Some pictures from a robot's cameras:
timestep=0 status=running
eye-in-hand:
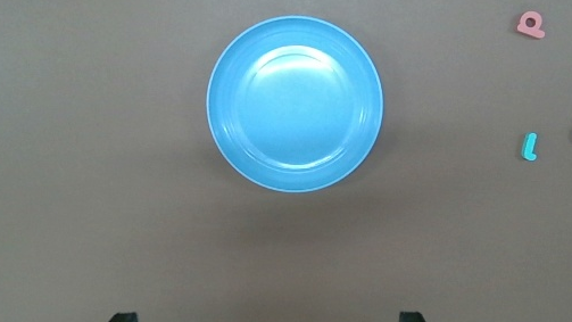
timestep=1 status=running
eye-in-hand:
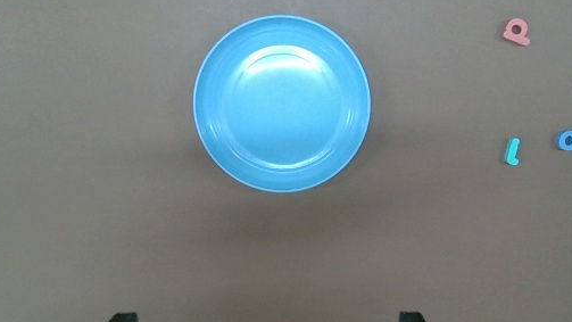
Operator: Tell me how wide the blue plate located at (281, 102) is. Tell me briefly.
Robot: To fit around the blue plate located at (281, 102), the fingers should spread 7.8 in.
